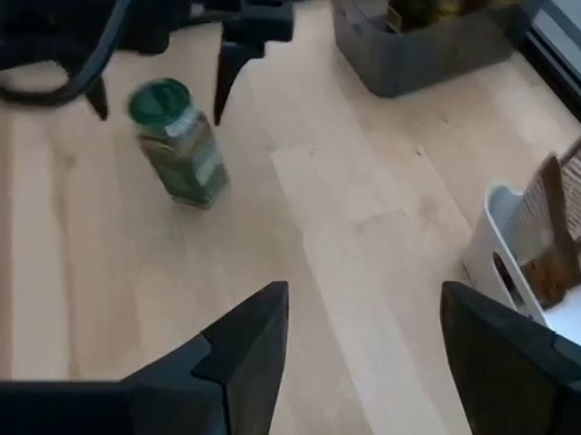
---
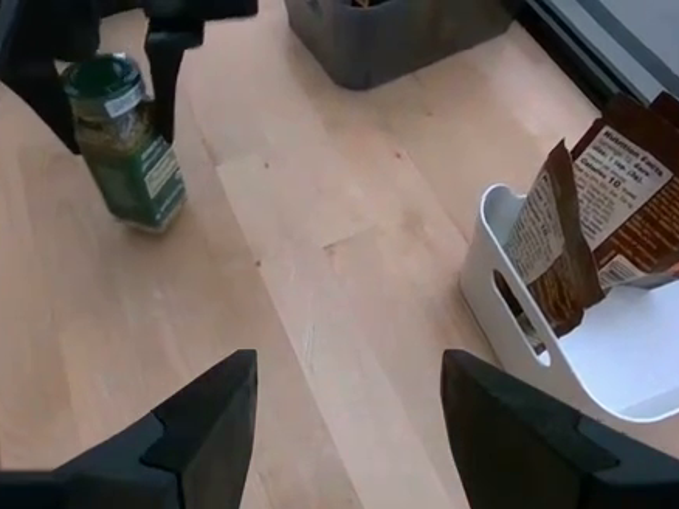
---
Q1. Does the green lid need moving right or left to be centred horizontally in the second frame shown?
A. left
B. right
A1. B

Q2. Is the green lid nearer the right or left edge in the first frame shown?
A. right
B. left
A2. B

